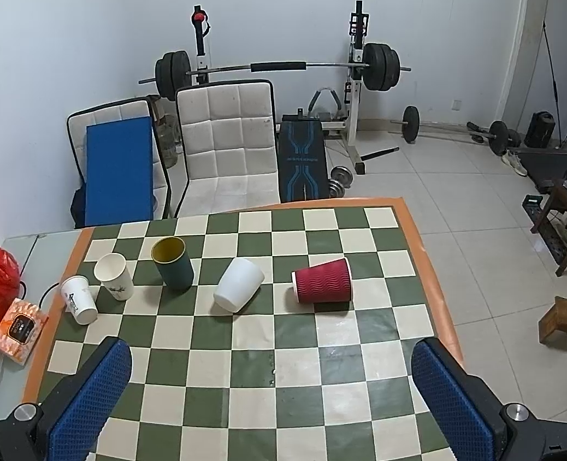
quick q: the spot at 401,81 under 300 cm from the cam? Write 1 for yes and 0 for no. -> 1
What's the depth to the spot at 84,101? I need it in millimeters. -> It's roughly 1367 mm from the lens.
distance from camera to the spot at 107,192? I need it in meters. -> Depth: 1.238 m.
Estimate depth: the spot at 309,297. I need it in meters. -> Looks like 0.636 m.
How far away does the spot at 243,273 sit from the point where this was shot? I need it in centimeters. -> Its depth is about 64.6 cm.
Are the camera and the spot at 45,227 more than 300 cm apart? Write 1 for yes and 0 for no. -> 0
